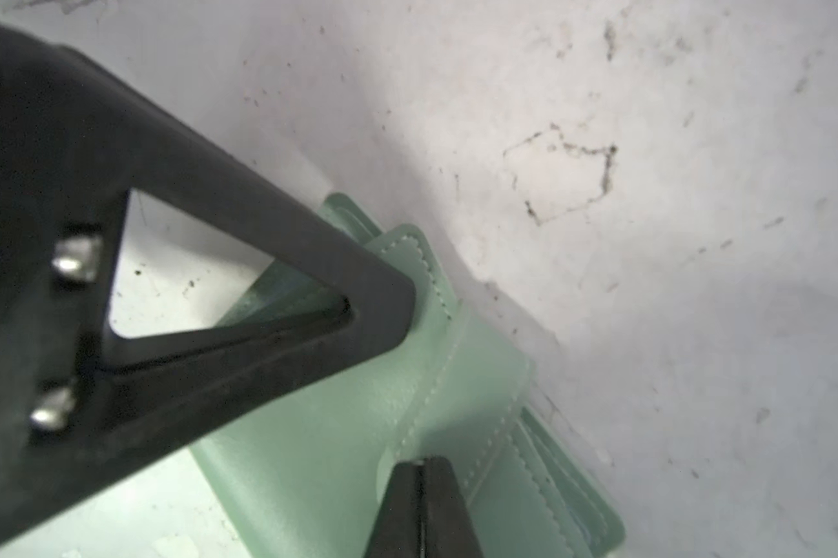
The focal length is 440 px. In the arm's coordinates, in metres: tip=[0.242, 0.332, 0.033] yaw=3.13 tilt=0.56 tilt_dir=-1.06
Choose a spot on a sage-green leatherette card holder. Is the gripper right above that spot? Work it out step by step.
Sage-green leatherette card holder: pixel (298, 462)
Going straight down, the gripper lands at: (440, 450)
Gap right in the picture ≈ -0.033 m
Gap up in the picture ≈ 0.000 m
Picture right, in the arm's axes = (cos(yaw), sin(yaw)) = (cos(3.13), sin(3.13)) = (-1.000, 0.012)
Picture up, in the arm's axes = (-sin(yaw), cos(yaw)) = (-0.012, -1.000)
Move = gap right × picture right + gap up × picture up = -0.033 × (-1.000, 0.012) + 0.000 × (-0.012, -1.000) = (0.033, 0.000) m
Target = tip + move = (0.242, 0.332) + (0.033, 0.000) = (0.275, 0.332) m
Distance to move = √(0.033² + 0.000²) = 0.033 m
Lined up (within 0.02 m)? 0.033 ≥ 0.02, so no
